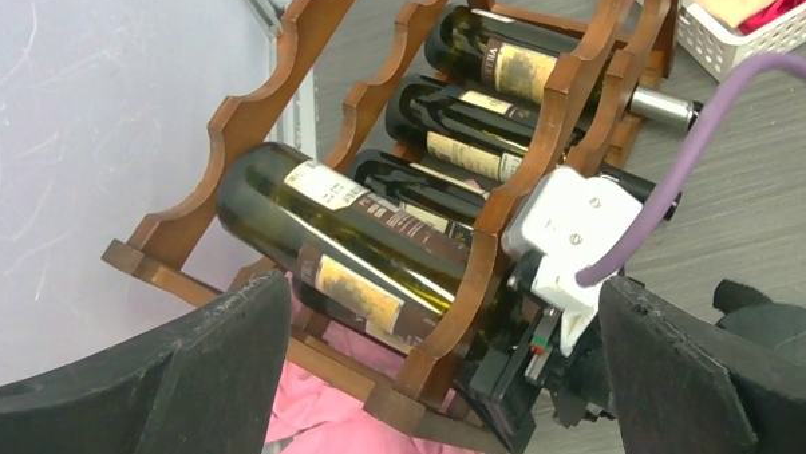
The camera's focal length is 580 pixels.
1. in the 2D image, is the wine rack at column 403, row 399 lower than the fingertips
Yes.
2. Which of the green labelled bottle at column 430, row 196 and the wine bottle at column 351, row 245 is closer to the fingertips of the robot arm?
The closer one is the wine bottle.
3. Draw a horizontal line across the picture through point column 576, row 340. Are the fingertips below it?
No.
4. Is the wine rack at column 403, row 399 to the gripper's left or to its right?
left
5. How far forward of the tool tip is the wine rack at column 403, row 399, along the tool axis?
Still 2.8 cm.
